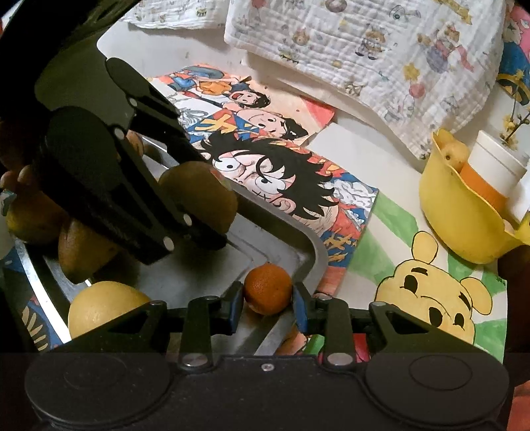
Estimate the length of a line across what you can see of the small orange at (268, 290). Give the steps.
Real span ≈ 3.1 cm
Opposite edges: (257, 266), (279, 312)
Apparent span = √((279 - 257)² + (312 - 266)²) = 51 px
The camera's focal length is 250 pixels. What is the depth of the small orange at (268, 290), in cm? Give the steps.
Distance from the camera = focal length × real span / apparent span = 250 × 3.1 / 51 = 15.2 cm
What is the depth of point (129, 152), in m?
0.108
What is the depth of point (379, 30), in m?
0.263
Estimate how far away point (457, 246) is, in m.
0.244
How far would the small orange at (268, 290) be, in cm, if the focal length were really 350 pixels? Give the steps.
Distance from the camera = focal length × real span / apparent span = 350 × 3.1 / 51 = 21.3 cm
